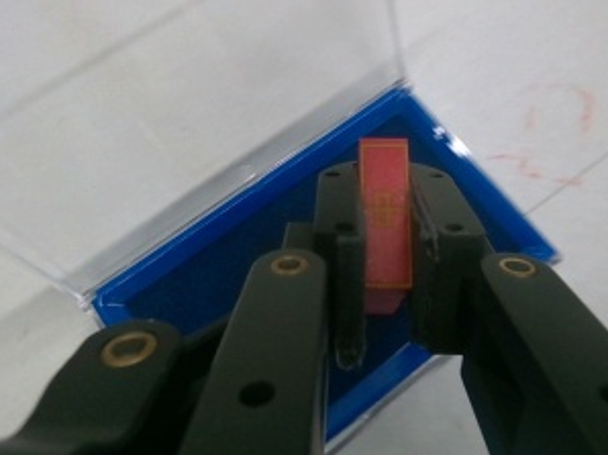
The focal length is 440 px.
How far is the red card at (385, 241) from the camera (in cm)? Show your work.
Actual size ≈ 4.3 cm
Opposite edges: (385, 137), (385, 313)
Apparent size = 313 - 137 = 176 px
Distance = focal length · actual size / apparent size = 440 · 4.3 / 176 = 10.8 cm
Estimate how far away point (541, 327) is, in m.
0.065
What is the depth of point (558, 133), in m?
0.177
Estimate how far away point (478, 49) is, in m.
0.188
